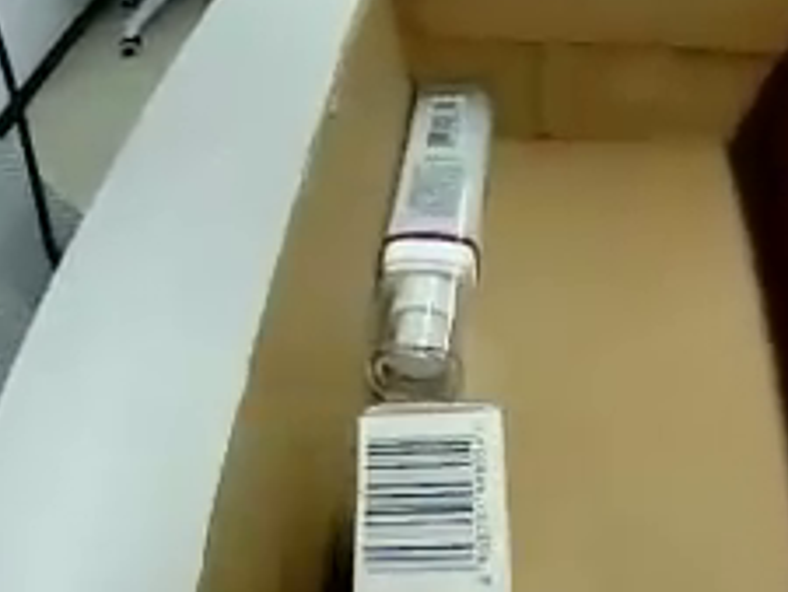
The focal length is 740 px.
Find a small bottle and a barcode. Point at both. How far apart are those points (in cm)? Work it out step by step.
Small bottle: pixel (432, 257), depth ≈ 21.2 cm
Barcode: pixel (422, 523), depth ≈ 13.1 cm
Difference across the image ≈ 6.2 cm
Depth difference = 21.2 - 13.1 = 8.1 cm
Straight-line distance = sqrt(difference across the image^2 + depth difference^2) = sqrt(6.2^2 + 8.1^2) = 10.2 cm
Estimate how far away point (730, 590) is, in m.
0.178
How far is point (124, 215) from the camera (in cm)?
28.2
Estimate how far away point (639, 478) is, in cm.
19.8
